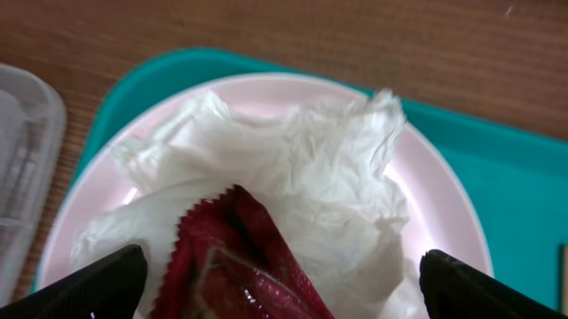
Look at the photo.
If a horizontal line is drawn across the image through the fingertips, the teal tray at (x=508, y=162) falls above it.
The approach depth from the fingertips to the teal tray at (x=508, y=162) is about 7.8 cm.
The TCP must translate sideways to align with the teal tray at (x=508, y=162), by 13.0 cm to the right.
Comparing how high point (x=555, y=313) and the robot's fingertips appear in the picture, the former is lower.
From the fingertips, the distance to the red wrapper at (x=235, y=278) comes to 1.7 cm.
